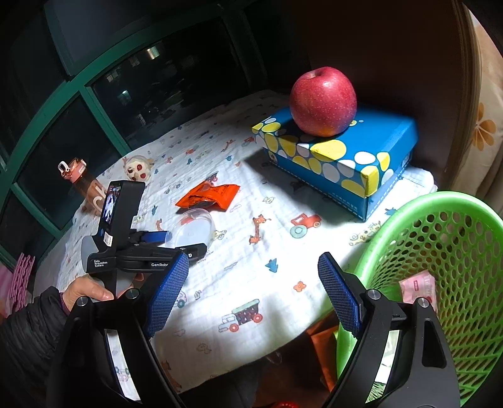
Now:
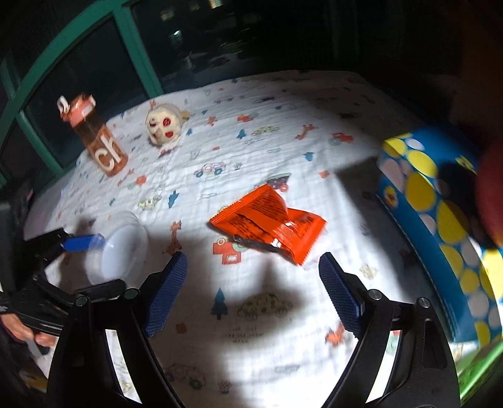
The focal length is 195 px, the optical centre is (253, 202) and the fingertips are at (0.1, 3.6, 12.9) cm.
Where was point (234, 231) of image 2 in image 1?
[188, 204]
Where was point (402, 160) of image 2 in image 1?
[259, 132]
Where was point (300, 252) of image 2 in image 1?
[224, 202]
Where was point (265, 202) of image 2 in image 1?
[203, 186]
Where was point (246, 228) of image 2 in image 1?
[192, 200]
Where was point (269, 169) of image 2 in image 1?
[206, 173]
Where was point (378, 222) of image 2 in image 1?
[272, 174]
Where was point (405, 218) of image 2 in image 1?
[281, 162]
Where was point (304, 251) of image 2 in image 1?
[227, 202]
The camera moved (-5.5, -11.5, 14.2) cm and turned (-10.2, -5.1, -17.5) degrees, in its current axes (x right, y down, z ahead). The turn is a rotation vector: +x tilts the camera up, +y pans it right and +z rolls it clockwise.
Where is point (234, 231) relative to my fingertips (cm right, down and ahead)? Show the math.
Same point in image 1: (188, 204)
Lens distortion: small
With the camera's turn undone = (188, 204) rotated by (10.2, 5.1, 17.5) degrees = (213, 153)
Disparity in y = 153 - 231 = -78 px
Pixels from centre = 153 - 202 = -49 px
Depth = (focal length * move down - pixels from centre * move ahead) / disparity = (195 * (-11.5) - (-49) * 14.2) / (-78) = (-2242.5 - (-695.8)) / (-78) = -1546.7 / (-78) = 19.8 cm
Right of the camera = (x - centre x) * depth / focal length = (234 - 253) * 19.8 / 195 = -1.9 cm
Down from the camera = (y - centre y) * depth / focal length = (231 - 202) * 19.8 / 195 = 2.9 cm
From the fingertips = (right, down, depth) - fingertips = (-1.9, 2.9, 19.8) - (0.1, 3.6, 12.9) = (-2.0, -0.7, 6.9) cm
Would closing now pinch that exact spot? no
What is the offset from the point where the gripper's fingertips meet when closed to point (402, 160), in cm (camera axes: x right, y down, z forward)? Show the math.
Same point in image 1: (259, 132)
Lens distortion: too large to triangulate
Depth by eye: about 13.1 cm
Right of the camera: about 13.2 cm
Down from the camera: about -3.7 cm
From the fingertips = (right, down, depth) - fingertips = (13.2, -3.7, 13.1) - (0.1, 3.6, 12.9) = (13.1, -7.3, 0.2) cm
Would closing now pinch that exact spot? no
